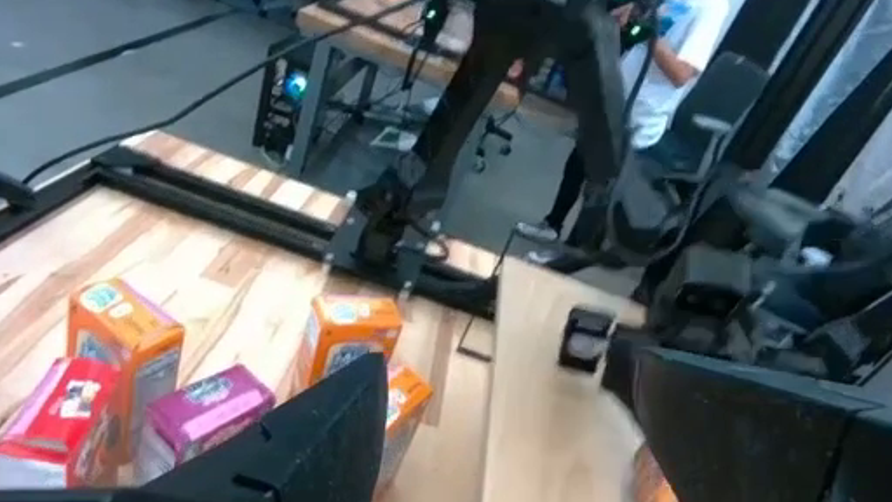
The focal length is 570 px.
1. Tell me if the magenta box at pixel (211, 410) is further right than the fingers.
No.
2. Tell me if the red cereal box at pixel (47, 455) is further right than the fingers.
No.
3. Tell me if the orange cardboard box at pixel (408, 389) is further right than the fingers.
No.
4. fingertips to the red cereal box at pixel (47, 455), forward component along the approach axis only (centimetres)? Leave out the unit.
16.1
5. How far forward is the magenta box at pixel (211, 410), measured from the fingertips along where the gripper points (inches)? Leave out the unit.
8.6
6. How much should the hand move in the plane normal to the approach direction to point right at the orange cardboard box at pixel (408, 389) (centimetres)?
left 5.0, down 17.8
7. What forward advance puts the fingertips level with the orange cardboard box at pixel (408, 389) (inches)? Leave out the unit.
11.5
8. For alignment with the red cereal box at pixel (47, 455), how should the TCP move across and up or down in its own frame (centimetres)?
left 23.9, down 14.3
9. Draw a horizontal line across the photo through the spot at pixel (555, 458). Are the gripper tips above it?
Yes.
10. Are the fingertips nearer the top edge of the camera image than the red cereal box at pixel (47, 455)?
Yes.
